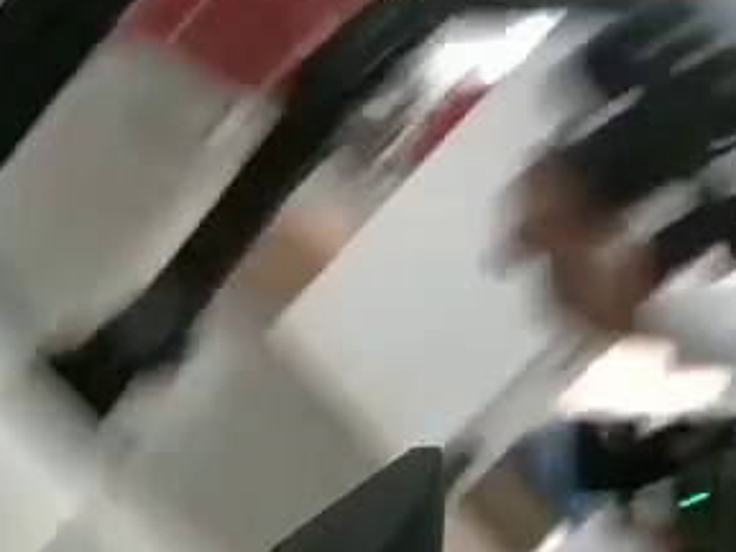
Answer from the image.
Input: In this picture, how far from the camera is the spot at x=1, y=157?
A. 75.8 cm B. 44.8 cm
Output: B.
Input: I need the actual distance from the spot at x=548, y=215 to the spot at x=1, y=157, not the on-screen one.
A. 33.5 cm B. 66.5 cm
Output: A.
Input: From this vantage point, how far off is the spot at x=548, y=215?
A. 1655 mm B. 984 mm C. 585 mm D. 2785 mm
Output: C.
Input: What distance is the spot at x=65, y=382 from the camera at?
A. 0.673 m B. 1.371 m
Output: A.
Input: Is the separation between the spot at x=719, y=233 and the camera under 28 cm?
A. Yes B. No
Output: B.
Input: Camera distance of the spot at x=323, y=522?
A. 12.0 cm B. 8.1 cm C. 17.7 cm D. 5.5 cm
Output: B.
